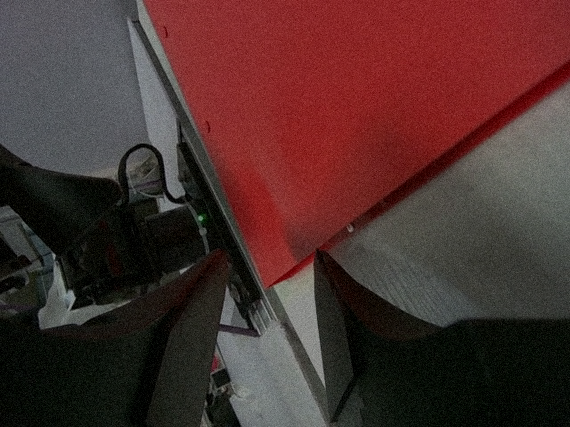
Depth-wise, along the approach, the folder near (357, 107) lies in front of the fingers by 0.016 metres.
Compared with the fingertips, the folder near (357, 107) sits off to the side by 0.029 metres to the right.
